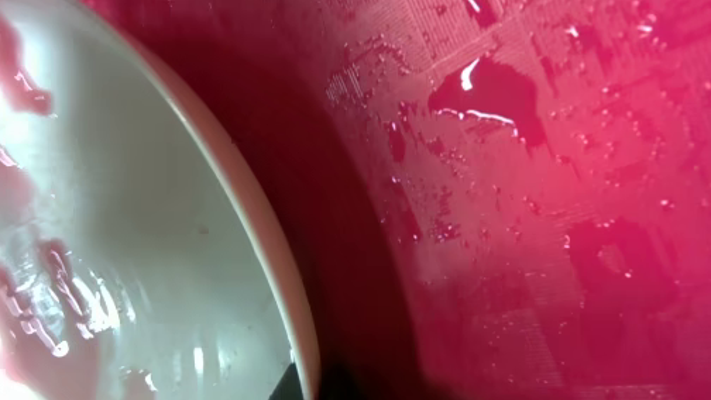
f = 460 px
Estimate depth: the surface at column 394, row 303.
81 millimeters

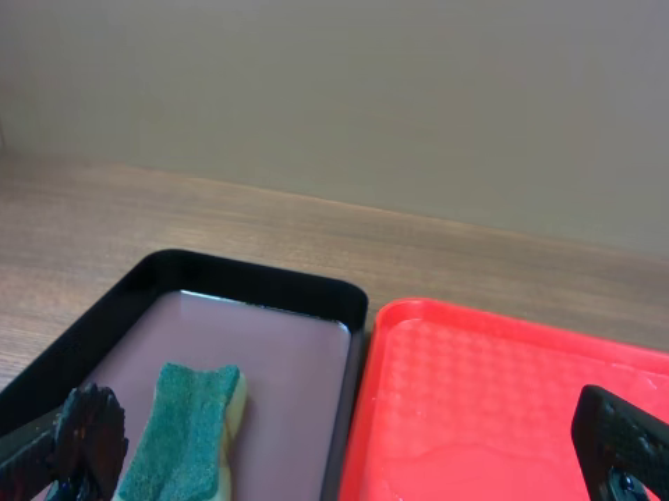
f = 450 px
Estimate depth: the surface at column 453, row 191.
600 millimeters

